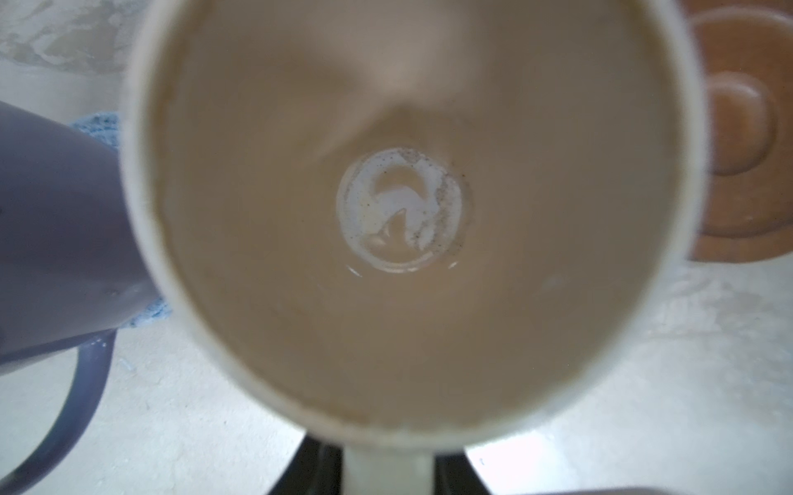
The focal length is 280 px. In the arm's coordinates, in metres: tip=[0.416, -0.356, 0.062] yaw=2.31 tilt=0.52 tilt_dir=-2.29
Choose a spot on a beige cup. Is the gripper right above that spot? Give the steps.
Beige cup: at (414, 181)
Where the gripper would land: (383, 354)
Offset right in the image ~ 0.014 m
Offset up in the image ~ 0.076 m
Image right, in the arm's axes = (cos(yaw), sin(yaw)) = (cos(2.31), sin(2.31)) = (-0.674, 0.739)
Image up, in the arm's axes = (-sin(yaw), cos(yaw)) = (-0.739, -0.674)
Move = offset right * image right + offset up * image up = 0.014 * (-0.674, 0.739) + 0.076 * (-0.739, -0.674) = (-0.066, -0.041) m
Target = tip + move = (0.416, -0.356) + (-0.066, -0.041) = (0.350, -0.397) m
Distance to move = sqrt((-0.066)**2 + (-0.041)**2) = 0.078 m
Lined up (within 0.02 m)? 0.078 >= 0.02, so no
